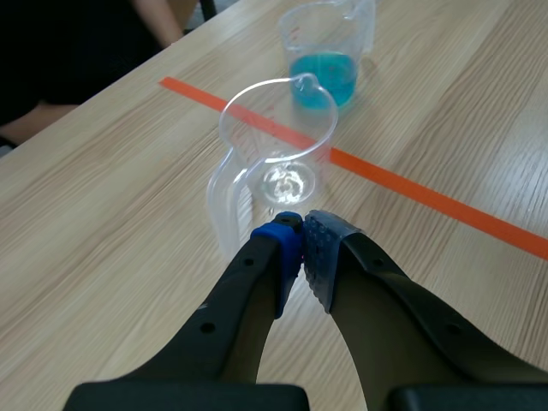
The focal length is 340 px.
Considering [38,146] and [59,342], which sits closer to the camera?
[59,342]

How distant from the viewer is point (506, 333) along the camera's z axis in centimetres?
23.5

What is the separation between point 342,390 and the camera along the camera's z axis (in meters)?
0.23

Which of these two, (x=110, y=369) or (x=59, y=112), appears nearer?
(x=110, y=369)

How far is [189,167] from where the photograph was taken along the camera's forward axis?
0.36 m

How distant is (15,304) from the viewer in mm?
288

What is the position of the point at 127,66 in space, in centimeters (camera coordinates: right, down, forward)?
(-27.9, -27.4, 62.4)

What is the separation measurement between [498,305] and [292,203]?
0.601ft

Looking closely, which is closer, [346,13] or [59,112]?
[346,13]

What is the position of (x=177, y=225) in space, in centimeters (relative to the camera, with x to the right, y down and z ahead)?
(-9.3, 1.2, 31.8)

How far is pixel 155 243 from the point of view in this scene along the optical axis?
310mm

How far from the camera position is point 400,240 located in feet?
0.94

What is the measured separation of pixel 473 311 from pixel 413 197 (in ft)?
0.36

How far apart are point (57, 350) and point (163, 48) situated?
0.67 meters

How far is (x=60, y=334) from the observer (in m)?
0.27

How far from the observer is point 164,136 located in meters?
0.39

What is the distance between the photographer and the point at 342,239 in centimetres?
9.1

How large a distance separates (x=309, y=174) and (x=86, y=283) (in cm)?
22.6

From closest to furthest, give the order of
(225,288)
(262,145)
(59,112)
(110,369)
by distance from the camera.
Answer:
(225,288)
(110,369)
(262,145)
(59,112)

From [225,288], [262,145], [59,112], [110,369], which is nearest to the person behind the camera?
[225,288]

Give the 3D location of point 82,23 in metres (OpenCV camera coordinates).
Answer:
(-0.314, -0.307, 0.539)

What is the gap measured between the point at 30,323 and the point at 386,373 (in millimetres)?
311

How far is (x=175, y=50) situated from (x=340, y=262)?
512 mm
